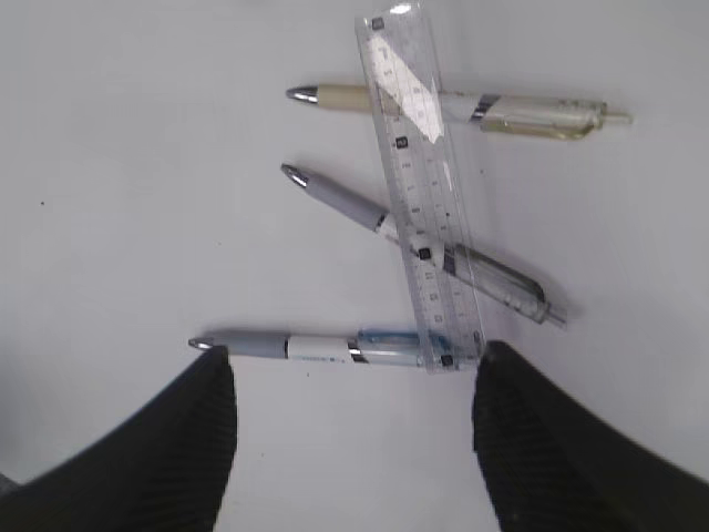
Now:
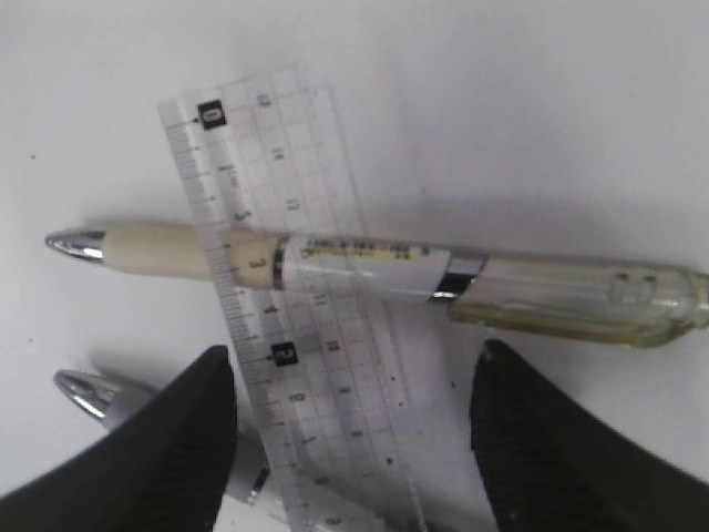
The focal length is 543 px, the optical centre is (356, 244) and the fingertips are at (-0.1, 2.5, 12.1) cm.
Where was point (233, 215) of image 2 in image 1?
[383, 73]
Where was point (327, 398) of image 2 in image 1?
[421, 165]
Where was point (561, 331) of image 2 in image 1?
[532, 132]
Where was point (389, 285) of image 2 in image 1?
[453, 110]
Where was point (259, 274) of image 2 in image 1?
[393, 103]
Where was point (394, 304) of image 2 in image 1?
[454, 122]
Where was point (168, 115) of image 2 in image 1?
[358, 23]
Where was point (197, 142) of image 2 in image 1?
[369, 36]
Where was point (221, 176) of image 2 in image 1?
[379, 53]
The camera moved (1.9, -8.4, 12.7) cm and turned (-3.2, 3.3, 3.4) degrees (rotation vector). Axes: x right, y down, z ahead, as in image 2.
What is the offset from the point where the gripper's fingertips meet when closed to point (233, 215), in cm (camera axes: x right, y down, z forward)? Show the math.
In image 1: (383, 73)
Lens distortion: small
Without the rotation = (383, 73) rotated by (3.2, -3.3, -3.4) degrees = (341, 39)
Shift in y = 39 - 215 = -176 px
Pixels from centre = 39 - 244 = -205 px
Depth = (focal length · move down - pixels from centre · move ahead) / shift = (543 · (-8.4) - (-205) · 12.7) / (-176) = (-4561.2 - (-2603.5)) / (-176) = -1957.7 / (-176) = 11.1 cm
Right of the camera = (x - centre x) · depth / focal length = (233 - 356) · 11.1 / 543 = -2.5 cm
Down from the camera = (y - centre y) · depth / focal length = (215 - 244) · 11.1 / 543 = -0.6 cm
Offset = (right, down, depth) - fingertips = (-2.5, -0.6, 11.1) - (-0.1, 2.5, 12.1) = (-2.4, -3.1, -1.0) cm
If I closed now, would that point be between the fingertips? no
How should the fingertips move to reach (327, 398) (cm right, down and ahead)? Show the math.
In image 1: (421, 165)
Lens distortion: small
Without the rotation = (421, 165) rotated by (3.2, -3.3, -3.4) degrees = (384, 131)
Shift in y = 131 - 398 = -267 px
Pixels from centre = 131 - 244 = -113 px
Depth = (focal length · move down - pixels from centre · move ahead) / shift = (543 · (-8.4) - (-113) · 12.7) / (-267) = (-4561.2 - (-1435.1)) / (-267) = -3126.1 / (-267) = 11.7 cm
Right of the camera = (x - centre x) · depth / focal length = (327 - 356) · 11.7 / 543 = -0.6 cm
Down from the camera = (y - centre y) · depth / focal length = (398 - 244) · 11.7 / 543 = 3.3 cm
Offset = (right, down, depth) - fingertips = (-0.6, 3.3, 11.7) - (-0.1, 2.5, 12.1) = (-0.5, 0.8, -0.4) cm
If I closed now, would that point be between the fingertips? yes
